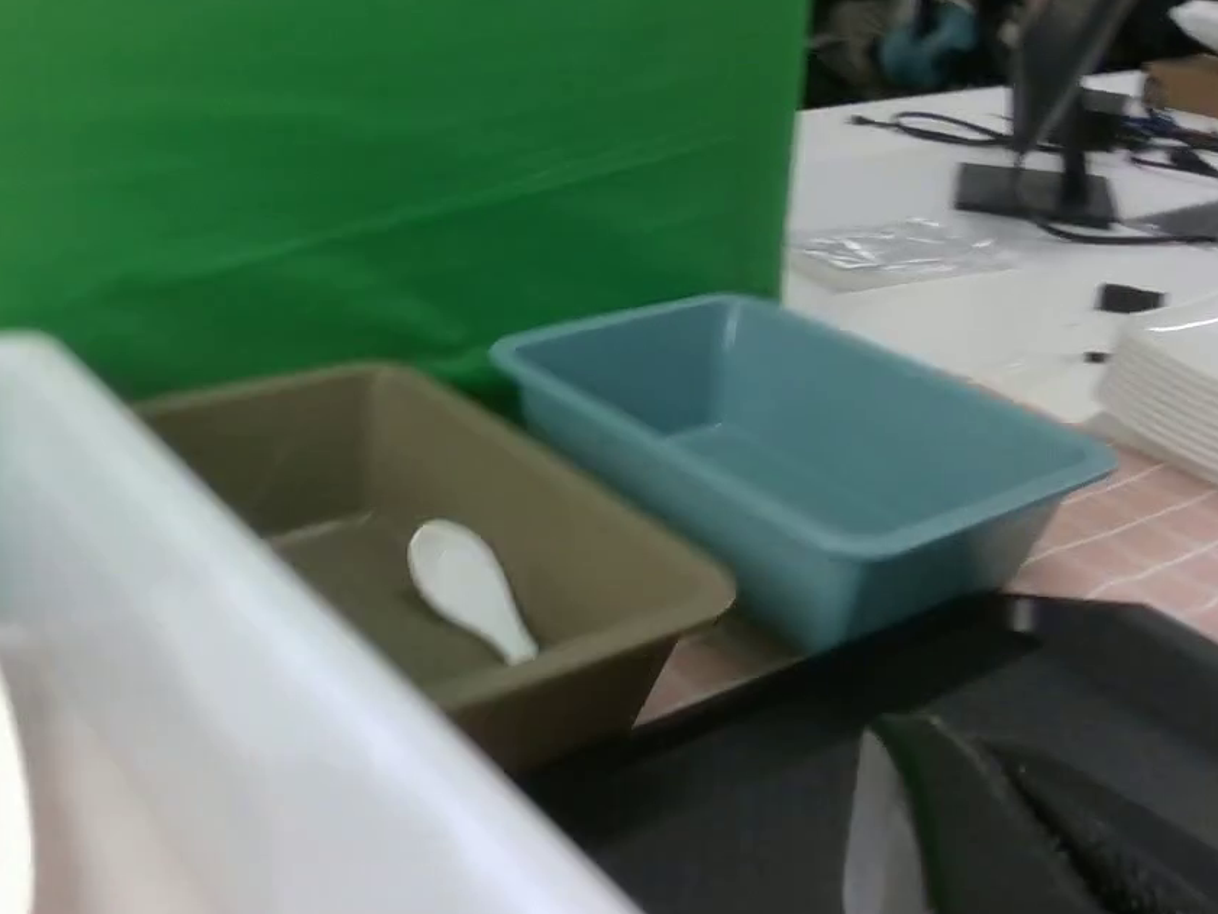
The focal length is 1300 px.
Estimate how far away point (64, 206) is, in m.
0.621
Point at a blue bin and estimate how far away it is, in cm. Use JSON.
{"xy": [859, 477], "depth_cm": 84.0}
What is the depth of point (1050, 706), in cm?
65.0
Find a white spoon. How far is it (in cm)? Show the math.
Position in the image: (461, 583)
Opposite edges: (436, 611), (505, 577)
Size in the image = sqrt((505 - 436)^2 + (611 - 577)^2) = 77 px
Actual size: about 4.0 cm
Distance = focal length * actual size / size in the image = 1300 * 4.0 / 77 = 67.5 cm
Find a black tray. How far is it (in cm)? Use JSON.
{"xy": [706, 807], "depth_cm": 56.4}
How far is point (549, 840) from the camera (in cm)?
34.2
